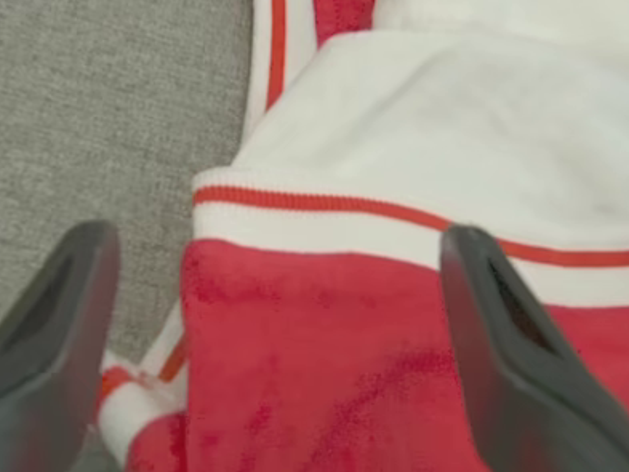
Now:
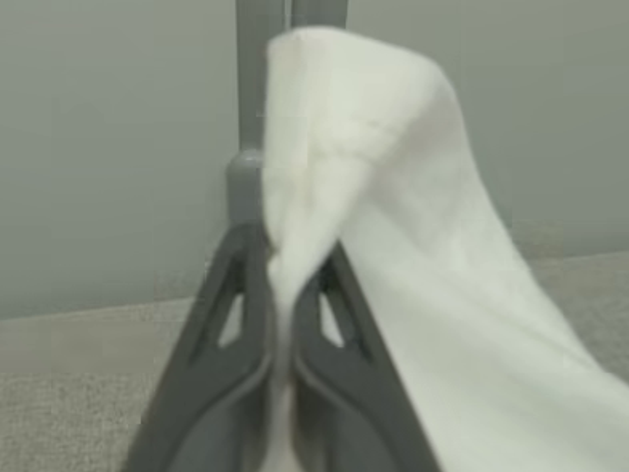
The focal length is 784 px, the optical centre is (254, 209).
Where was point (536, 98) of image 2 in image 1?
out of view
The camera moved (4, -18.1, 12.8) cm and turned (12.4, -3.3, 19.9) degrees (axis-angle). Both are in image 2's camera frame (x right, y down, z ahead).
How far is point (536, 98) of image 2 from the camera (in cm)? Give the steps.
Same point in image 1: out of view, so can't triangulate
Estimated depth ~ 55.6 cm
